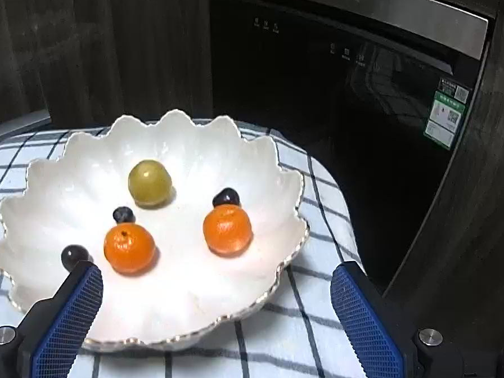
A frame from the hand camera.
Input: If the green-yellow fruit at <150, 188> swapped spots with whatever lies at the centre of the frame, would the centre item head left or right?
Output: Left
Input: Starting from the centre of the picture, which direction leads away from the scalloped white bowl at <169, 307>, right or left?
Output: Right
